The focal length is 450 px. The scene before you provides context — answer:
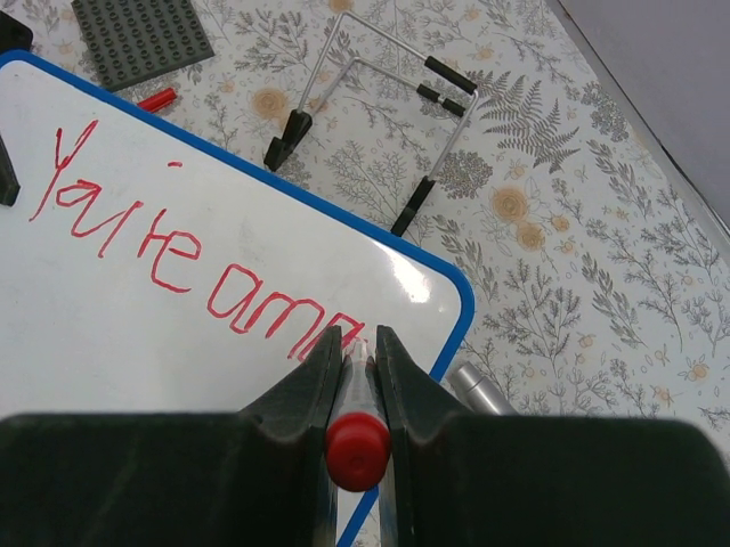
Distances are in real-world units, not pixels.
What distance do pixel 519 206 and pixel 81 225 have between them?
1.326 ft

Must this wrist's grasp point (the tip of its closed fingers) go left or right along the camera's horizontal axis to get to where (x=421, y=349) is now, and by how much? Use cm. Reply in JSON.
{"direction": "right", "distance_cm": 2.6}

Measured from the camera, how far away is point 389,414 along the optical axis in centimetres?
8.2

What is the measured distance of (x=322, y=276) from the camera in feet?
0.675

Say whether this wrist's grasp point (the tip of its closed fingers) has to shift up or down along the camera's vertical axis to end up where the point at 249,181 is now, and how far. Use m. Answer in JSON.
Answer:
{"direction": "up", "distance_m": 0.066}

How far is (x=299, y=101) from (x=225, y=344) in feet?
1.216

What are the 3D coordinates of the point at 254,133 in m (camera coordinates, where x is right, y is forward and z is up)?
(-0.121, 0.491, 0.159)

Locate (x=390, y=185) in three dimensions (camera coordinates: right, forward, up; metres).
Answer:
(0.027, 0.482, 0.100)

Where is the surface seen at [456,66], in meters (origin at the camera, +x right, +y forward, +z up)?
(0.107, 0.522, 0.249)

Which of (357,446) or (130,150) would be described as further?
(130,150)

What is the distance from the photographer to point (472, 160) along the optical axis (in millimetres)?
493

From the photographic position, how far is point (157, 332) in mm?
220

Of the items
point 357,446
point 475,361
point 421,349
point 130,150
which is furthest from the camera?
point 475,361

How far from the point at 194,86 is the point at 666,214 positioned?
54.5 centimetres

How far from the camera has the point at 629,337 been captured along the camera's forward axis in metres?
0.451

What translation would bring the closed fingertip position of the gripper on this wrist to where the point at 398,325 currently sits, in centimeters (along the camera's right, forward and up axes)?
(1.6, 5.1, -0.2)

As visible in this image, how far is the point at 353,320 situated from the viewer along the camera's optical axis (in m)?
0.202

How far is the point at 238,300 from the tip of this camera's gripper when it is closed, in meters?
0.086

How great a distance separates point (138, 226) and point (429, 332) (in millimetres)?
154

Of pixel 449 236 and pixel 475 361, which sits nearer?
pixel 475 361

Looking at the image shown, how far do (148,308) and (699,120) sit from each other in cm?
56.6

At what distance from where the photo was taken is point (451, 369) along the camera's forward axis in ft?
1.427

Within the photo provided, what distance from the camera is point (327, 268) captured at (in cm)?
20.6

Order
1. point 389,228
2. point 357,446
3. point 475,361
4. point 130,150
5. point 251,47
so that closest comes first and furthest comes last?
1. point 357,446
2. point 130,150
3. point 475,361
4. point 389,228
5. point 251,47

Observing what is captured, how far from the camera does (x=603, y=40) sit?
0.535 meters

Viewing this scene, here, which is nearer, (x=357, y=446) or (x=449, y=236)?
(x=357, y=446)

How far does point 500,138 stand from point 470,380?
27.2cm
